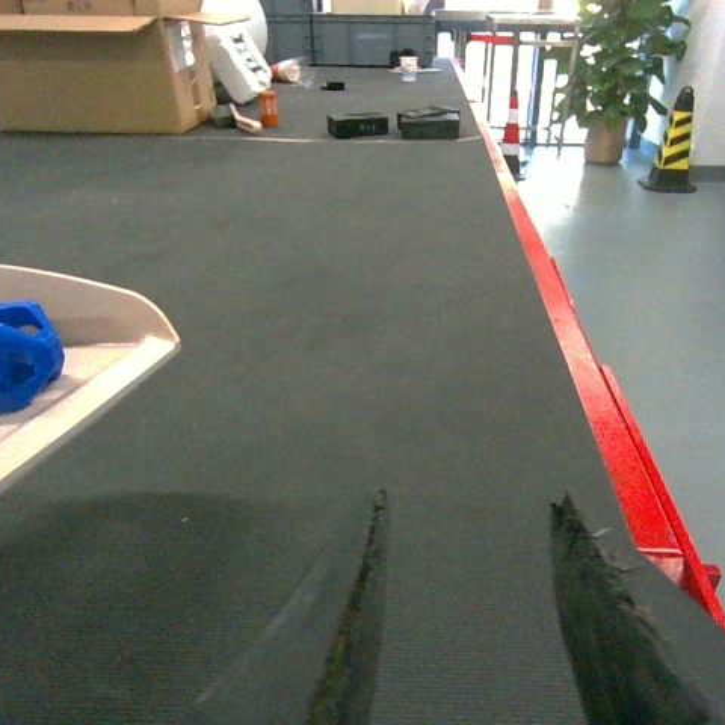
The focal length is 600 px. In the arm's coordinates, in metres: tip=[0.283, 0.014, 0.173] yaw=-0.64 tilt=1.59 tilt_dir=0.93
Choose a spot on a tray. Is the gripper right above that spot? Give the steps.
Tray: pixel (97, 325)
Spot straight below the gripper: below the picture
Error right in the picture ≈ -0.200 m
Error up in the picture ≈ 0.248 m
Picture right, in the arm's axes = (cos(yaw), sin(yaw)) = (cos(-0.64), sin(-0.64)) = (0.802, -0.597)
Picture up, in the arm's axes = (-sin(yaw), cos(yaw)) = (0.597, 0.802)
Move = error right × picture right + error up × picture up = -0.200 × (0.802, -0.597) + 0.248 × (0.597, 0.802) = (-0.012, 0.318) m
Goal = tip + move = (0.283, 0.014) + (-0.012, 0.318) = (0.271, 0.332) m
Length of the move = √((-0.012)² + 0.318²) = 0.318 m
Lined up (within 0.02 m)? 0.318 ≥ 0.02, so no
